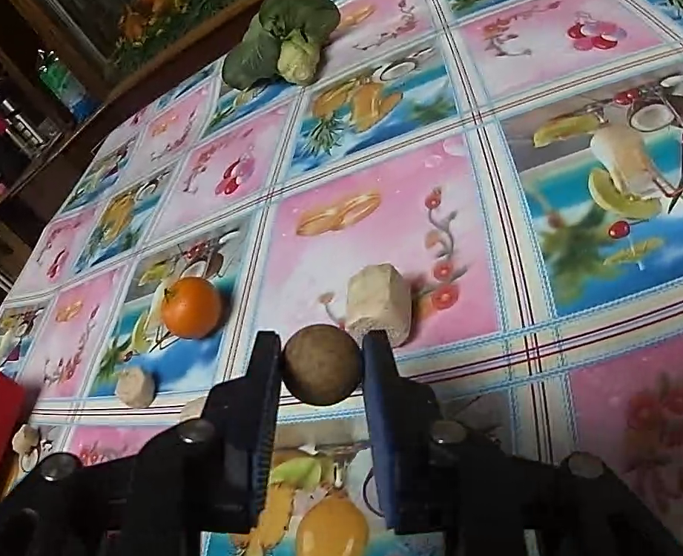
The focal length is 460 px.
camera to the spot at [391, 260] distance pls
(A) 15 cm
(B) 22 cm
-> B
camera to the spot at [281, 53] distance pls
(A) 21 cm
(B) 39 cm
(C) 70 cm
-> B
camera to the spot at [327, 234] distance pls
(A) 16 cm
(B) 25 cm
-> B
